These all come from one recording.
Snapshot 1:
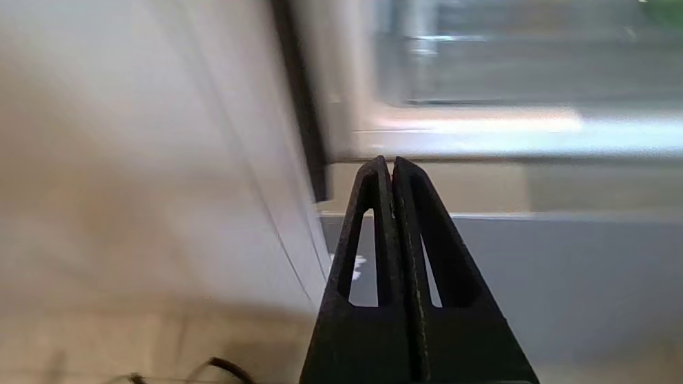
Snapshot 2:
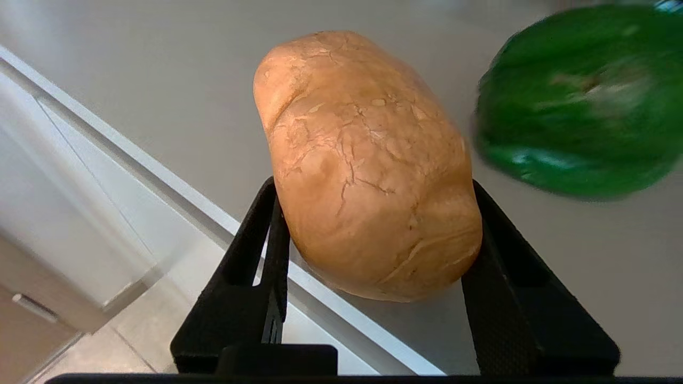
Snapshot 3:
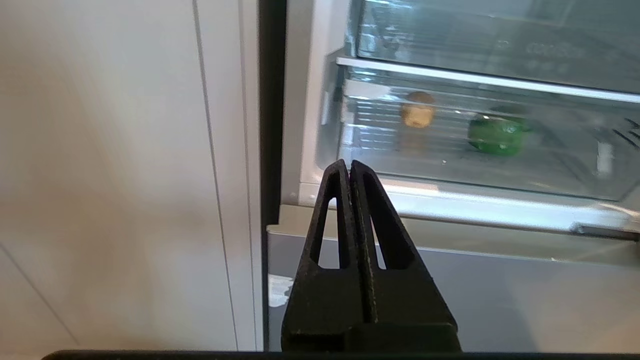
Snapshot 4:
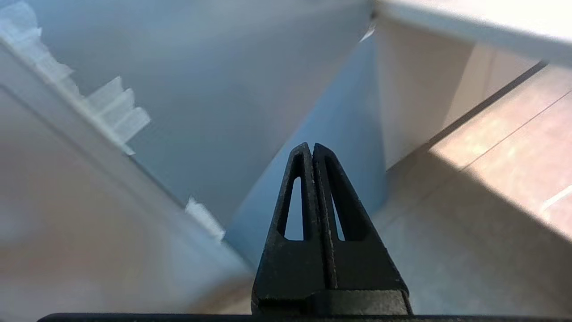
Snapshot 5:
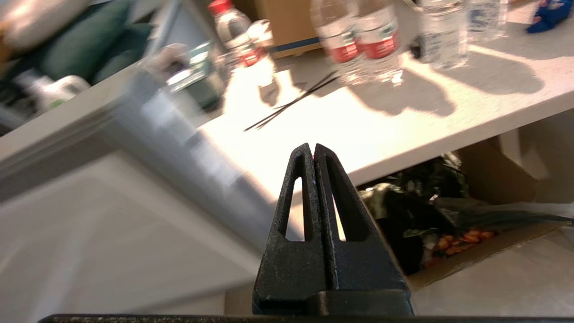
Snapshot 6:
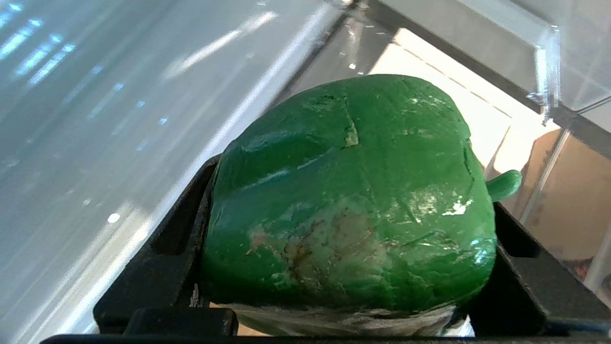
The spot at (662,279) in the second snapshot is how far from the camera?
The spot at (662,279) in the second snapshot is at a depth of 13.1 cm.
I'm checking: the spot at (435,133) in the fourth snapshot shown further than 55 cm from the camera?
Yes
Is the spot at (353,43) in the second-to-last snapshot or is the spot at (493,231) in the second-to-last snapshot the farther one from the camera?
Of the two, the spot at (353,43) in the second-to-last snapshot and the spot at (493,231) in the second-to-last snapshot, the farther is the spot at (493,231) in the second-to-last snapshot.
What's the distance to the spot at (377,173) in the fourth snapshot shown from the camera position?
In camera coordinates, the spot at (377,173) in the fourth snapshot shown has a depth of 119.2 cm.
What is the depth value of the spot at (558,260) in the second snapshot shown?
The range from the camera to the spot at (558,260) in the second snapshot shown is 13.7 cm.
